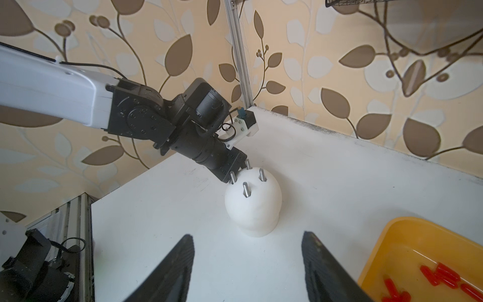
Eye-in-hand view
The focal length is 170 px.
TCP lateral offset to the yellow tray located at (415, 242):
right by 0.28 m
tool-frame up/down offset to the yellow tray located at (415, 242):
down by 0.17 m
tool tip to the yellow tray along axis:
0.12 m
